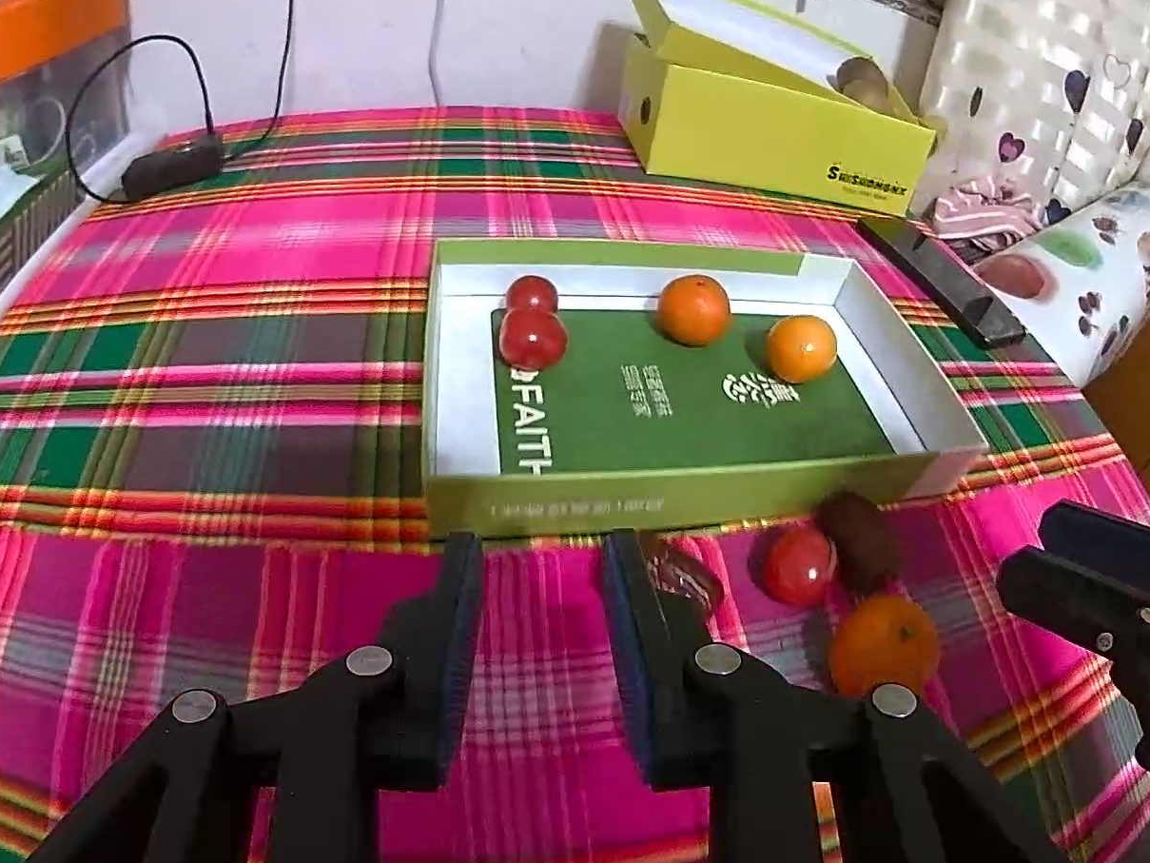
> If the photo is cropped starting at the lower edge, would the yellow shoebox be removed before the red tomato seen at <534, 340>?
no
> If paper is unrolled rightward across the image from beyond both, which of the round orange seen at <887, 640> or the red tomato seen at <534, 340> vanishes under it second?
the round orange
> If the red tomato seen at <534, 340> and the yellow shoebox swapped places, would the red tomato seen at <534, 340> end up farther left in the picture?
no
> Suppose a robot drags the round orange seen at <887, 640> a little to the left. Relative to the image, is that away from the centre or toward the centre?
toward the centre
